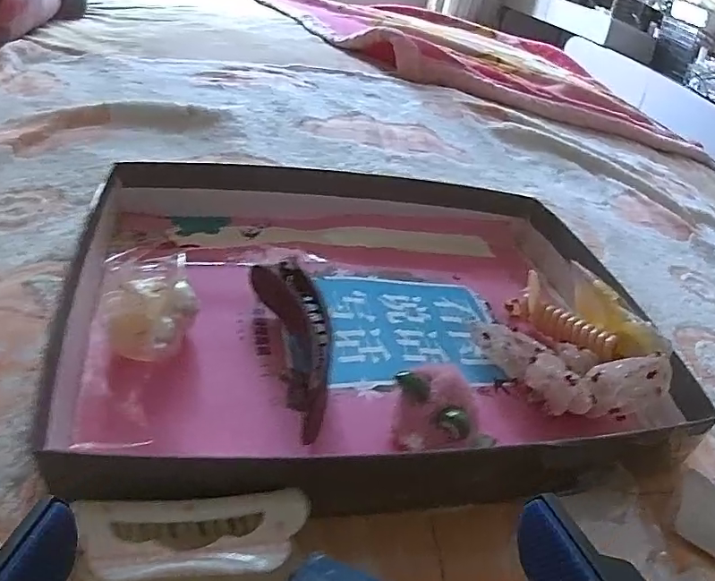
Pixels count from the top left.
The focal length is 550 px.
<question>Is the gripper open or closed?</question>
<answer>It is open</answer>
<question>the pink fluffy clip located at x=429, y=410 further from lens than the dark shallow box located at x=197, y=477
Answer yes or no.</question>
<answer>Yes.</answer>
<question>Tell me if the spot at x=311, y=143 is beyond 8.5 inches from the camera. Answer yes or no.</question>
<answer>Yes.</answer>
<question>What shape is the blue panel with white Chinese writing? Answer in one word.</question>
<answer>Rectangular</answer>
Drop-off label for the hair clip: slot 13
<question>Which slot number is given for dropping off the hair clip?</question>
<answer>Slot 13</answer>
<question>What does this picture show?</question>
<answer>A shallow open box holding hair accessories and other small items sits on a patterned bed cover, with a gripper's two blue tips at the bottom of the view.</answer>
